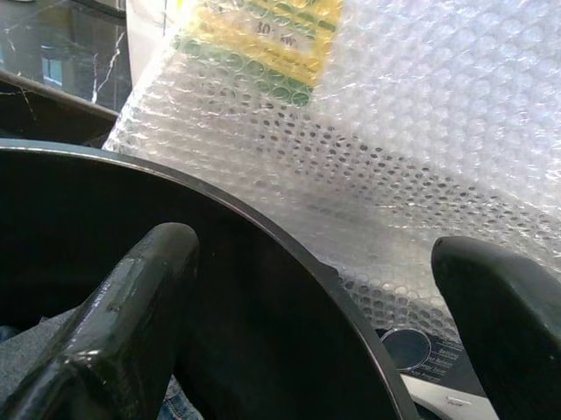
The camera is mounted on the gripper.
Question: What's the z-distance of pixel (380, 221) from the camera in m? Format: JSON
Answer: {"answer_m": 0.222}

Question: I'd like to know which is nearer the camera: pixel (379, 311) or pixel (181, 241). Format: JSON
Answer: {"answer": "pixel (181, 241)"}

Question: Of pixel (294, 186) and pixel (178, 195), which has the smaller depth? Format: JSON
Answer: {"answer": "pixel (178, 195)"}

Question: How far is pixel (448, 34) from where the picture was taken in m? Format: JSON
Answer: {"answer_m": 0.150}

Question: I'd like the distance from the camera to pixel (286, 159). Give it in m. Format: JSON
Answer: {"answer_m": 0.203}

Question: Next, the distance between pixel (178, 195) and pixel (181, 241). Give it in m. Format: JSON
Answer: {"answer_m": 0.105}

